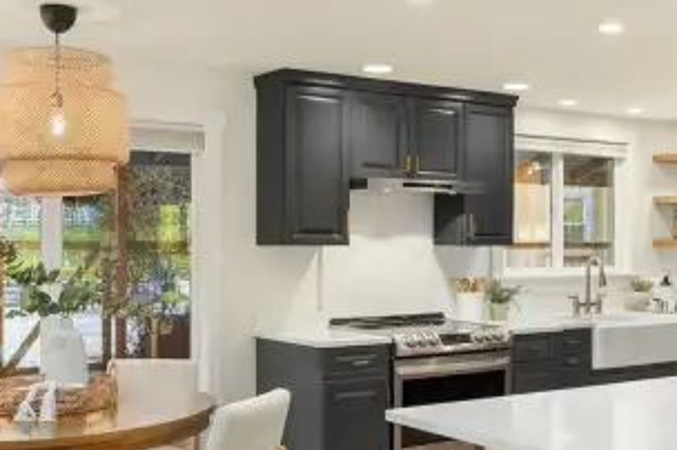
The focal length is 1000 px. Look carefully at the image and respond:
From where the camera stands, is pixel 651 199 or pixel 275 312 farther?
pixel 651 199

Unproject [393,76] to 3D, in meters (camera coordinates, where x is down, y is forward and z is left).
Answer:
(-0.81, 5.61, -0.31)

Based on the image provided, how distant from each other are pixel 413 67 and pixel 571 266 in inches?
90.1

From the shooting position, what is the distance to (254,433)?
3587 millimetres

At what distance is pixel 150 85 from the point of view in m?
5.36

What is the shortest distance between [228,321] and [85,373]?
1.51 metres

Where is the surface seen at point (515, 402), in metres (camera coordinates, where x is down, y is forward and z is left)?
(0.58, 3.22, -0.58)

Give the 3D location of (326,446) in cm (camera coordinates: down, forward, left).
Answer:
(113, 507, 6)

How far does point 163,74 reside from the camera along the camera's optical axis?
5.39m

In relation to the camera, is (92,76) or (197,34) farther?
(197,34)

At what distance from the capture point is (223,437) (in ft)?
11.4

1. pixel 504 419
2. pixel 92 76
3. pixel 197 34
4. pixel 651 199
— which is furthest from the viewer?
pixel 651 199

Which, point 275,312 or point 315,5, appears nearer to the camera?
point 315,5

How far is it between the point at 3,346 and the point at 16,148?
5.90ft

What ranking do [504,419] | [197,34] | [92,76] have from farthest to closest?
1. [197,34]
2. [92,76]
3. [504,419]

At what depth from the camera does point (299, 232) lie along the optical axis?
214 inches

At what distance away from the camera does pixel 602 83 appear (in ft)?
18.8

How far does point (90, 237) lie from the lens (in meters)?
5.44

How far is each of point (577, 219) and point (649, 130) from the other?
91 centimetres

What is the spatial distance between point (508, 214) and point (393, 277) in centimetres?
81

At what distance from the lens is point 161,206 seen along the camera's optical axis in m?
5.60

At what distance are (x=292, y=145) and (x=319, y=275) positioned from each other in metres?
0.81

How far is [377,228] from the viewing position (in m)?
6.04
